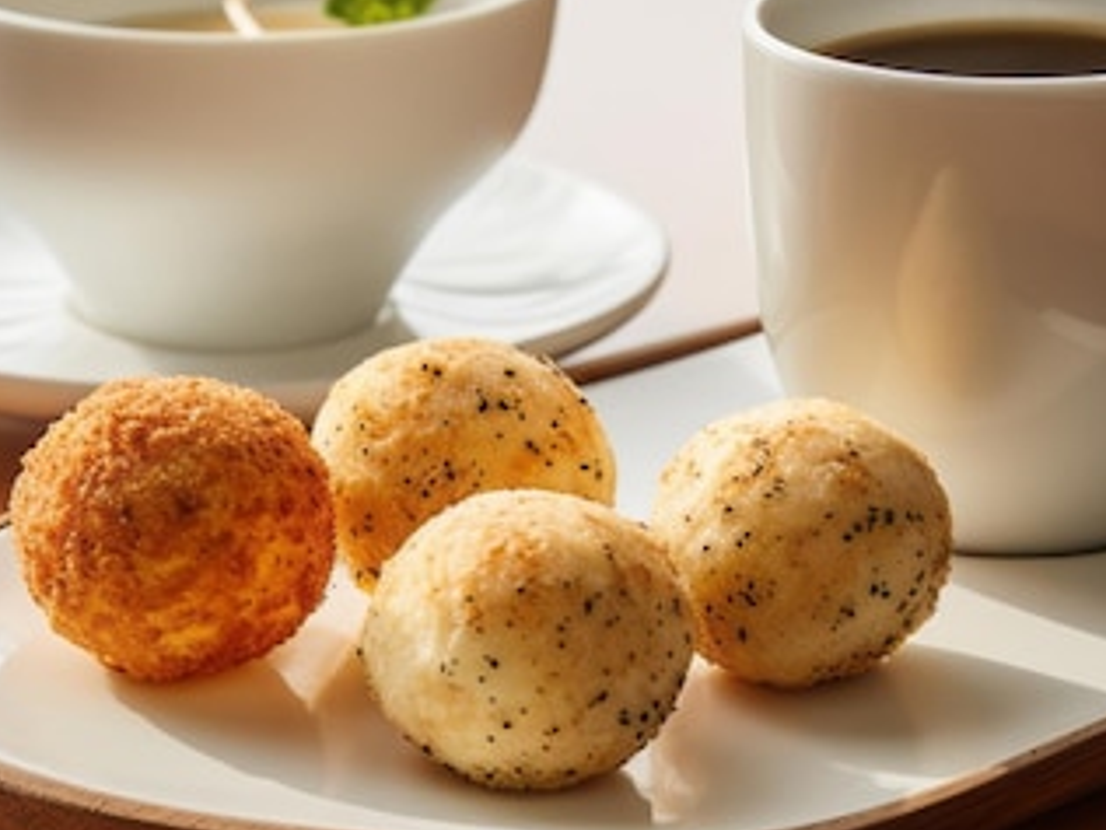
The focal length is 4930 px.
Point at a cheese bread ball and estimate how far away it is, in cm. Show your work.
Pixel: (526, 639)
Opposite edges: (362, 642), (687, 635)
Span in pixels = √((687 - 362)² + (642 - 635)²) = 325 px
Actual span ≈ 4.4 cm
Distance from the camera = focal length × actual span / span in pixels = 4930 × 4.4 / 325 = 66.7 cm
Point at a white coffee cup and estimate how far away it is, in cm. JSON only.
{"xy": [1069, 225], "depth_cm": 73.7}
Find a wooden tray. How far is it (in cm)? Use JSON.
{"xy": [736, 758], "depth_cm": 68.0}
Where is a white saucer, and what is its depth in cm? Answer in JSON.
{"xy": [43, 358], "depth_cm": 84.8}
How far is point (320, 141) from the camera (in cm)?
84.0
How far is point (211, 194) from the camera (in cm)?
83.9
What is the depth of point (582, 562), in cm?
66.3
